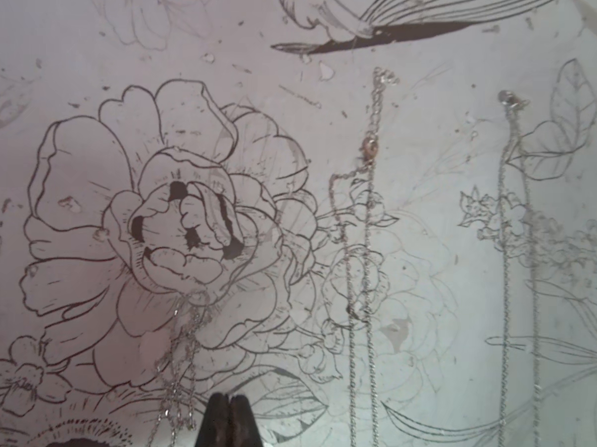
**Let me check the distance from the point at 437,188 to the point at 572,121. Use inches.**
Approximately 3.3 in.

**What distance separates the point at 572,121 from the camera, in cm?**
About 19.3 cm from the camera.

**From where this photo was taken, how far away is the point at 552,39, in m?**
Close to 0.189 m.

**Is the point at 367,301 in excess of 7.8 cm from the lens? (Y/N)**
Y.

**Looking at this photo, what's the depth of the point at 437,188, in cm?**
The depth is 16.0 cm.

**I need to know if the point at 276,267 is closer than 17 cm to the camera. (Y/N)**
Y.

